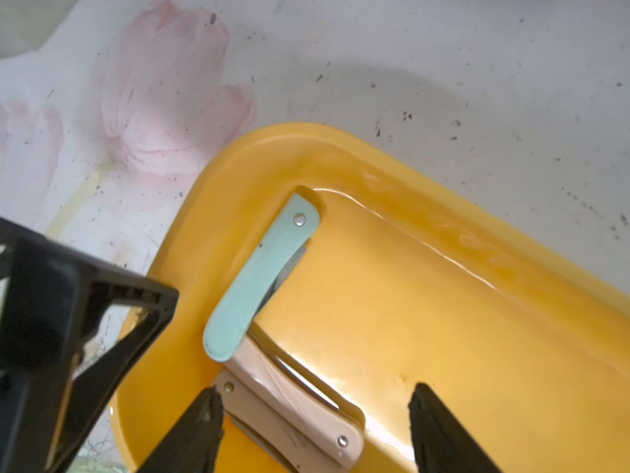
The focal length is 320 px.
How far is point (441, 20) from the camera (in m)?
0.166
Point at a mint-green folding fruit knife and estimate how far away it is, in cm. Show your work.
Pixel: (255, 280)
Endpoints: (208, 355), (311, 202)
Span in pixels = √((311 − 208)² + (355 − 202)²) = 184 px
Actual span ≈ 9.9 cm
Distance from the camera = focal length × actual span / span in pixels = 320 × 9.9 / 184 = 17.2 cm
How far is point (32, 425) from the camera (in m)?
0.070
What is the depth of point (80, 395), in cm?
10.3
